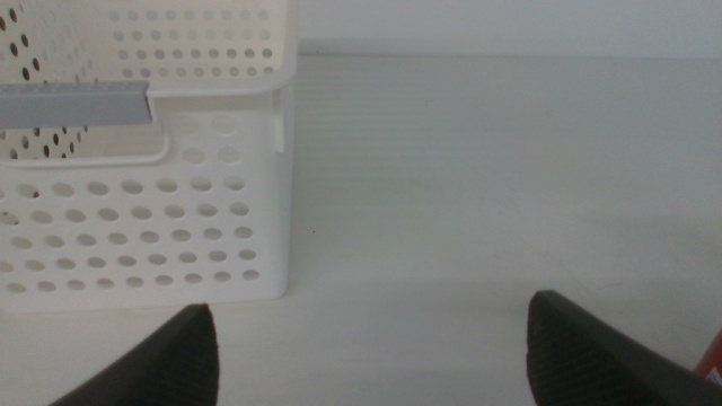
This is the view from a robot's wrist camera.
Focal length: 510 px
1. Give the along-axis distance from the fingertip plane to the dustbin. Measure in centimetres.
13.7 cm
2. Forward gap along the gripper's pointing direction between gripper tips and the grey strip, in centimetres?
9.9 cm
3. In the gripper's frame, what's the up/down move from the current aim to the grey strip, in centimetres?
up by 3.3 cm
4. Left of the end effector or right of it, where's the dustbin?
left
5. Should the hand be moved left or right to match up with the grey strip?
left
